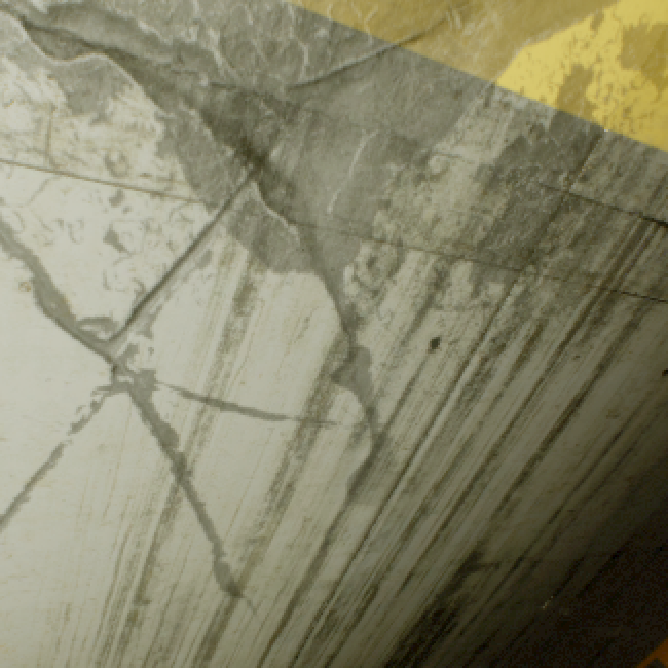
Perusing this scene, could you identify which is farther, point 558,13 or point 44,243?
point 558,13

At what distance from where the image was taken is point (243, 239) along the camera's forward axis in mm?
1822

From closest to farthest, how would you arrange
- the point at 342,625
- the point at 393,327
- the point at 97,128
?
the point at 97,128, the point at 393,327, the point at 342,625

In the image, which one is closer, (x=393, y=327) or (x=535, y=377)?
(x=393, y=327)

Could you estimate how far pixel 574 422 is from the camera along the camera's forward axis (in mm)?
3044

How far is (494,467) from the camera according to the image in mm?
2982

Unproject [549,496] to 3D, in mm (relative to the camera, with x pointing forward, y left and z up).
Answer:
(3343, -1072, -836)

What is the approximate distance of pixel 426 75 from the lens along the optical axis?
1.81 metres

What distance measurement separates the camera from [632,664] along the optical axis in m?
5.69

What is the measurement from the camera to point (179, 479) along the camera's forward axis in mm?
2196

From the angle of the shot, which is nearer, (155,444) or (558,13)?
(558,13)

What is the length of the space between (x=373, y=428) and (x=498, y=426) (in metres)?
0.64

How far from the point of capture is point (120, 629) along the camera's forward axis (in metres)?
2.51

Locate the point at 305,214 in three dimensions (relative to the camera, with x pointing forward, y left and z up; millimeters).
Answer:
(1868, 88, 314)

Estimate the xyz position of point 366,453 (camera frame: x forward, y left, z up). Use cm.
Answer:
(255, -12, -48)

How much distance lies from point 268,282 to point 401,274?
0.45 meters

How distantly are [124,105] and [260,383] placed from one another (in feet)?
3.05

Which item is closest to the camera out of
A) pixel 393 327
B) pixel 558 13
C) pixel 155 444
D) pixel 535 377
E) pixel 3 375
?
pixel 3 375

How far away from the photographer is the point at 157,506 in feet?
7.28

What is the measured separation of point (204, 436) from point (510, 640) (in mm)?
3143

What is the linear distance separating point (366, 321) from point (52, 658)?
6.07 ft

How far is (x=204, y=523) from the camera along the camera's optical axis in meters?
2.37

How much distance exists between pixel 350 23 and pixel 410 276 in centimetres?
76
